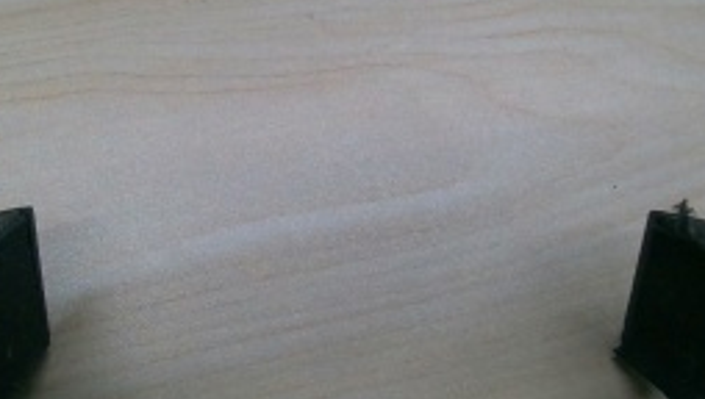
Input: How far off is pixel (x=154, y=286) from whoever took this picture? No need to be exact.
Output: 10 cm.
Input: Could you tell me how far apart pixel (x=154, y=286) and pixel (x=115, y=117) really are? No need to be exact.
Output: It's about 4 cm.
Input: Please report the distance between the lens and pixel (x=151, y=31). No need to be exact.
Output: Roughly 12 cm.
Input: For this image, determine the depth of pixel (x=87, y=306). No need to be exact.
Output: Around 10 cm.
